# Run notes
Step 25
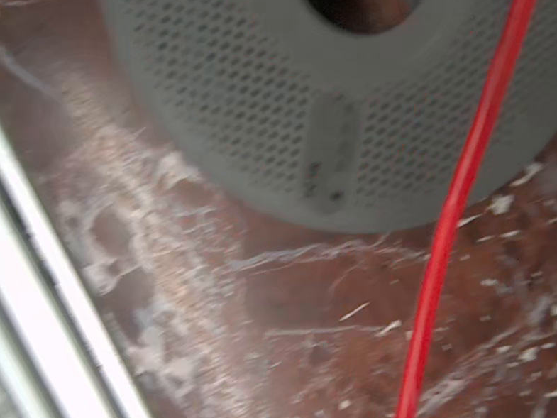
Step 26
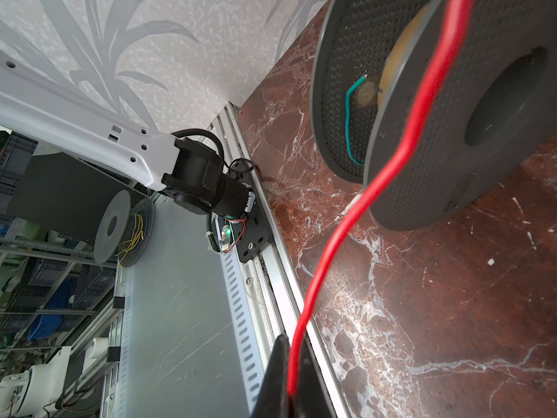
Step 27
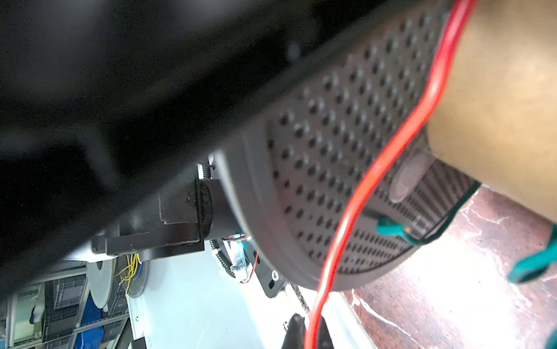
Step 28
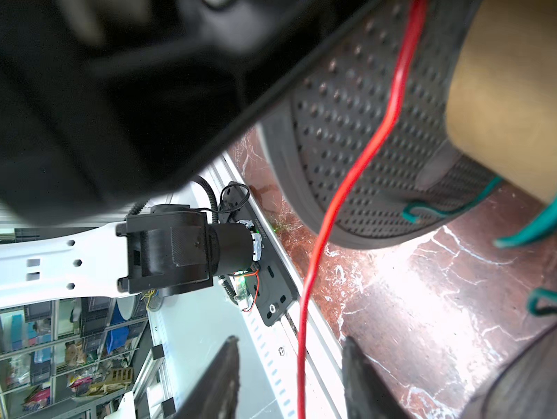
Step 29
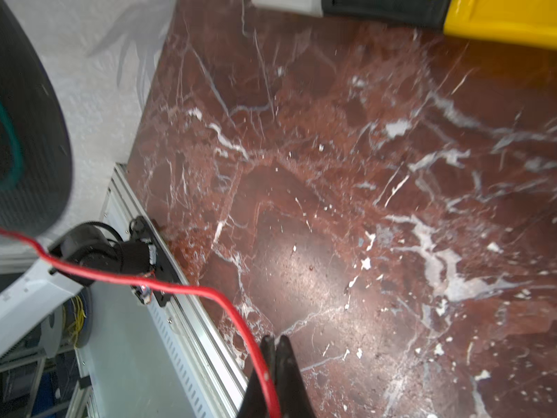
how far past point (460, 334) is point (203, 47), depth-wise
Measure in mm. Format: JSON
{"value_mm": 236}

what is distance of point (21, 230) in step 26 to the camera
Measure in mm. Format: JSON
{"value_mm": 2131}

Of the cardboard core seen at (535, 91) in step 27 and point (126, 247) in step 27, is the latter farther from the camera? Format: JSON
{"value": true}

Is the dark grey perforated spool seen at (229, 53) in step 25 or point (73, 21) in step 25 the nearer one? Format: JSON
{"value": "dark grey perforated spool seen at (229, 53) in step 25"}

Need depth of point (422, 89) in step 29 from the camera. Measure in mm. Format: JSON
{"value_mm": 216}

